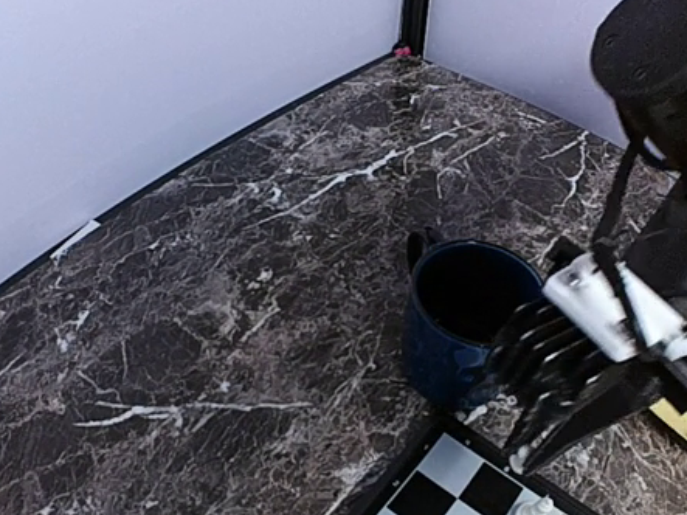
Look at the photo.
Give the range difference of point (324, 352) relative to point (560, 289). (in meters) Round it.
Roughly 0.23 m.

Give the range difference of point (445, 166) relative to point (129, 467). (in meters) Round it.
Roughly 0.24 m.

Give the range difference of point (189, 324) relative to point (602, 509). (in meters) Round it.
Roughly 0.10 m.

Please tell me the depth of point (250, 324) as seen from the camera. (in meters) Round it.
About 0.40 m from the camera.

